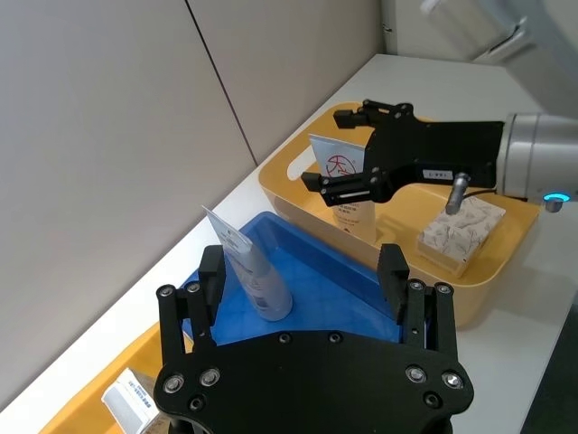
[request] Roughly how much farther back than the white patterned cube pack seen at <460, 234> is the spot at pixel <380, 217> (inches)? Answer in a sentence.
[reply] I'd say 4.0 inches.
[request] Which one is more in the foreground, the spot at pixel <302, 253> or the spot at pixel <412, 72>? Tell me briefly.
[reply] Should be the spot at pixel <302, 253>.
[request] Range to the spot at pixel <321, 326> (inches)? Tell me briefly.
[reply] Depth: 16.9 inches.
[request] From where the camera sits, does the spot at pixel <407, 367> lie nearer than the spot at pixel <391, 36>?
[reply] yes
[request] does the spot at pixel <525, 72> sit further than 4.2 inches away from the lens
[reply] yes
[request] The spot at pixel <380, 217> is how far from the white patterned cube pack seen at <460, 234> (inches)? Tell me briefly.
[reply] Straight line: 4.9 inches.
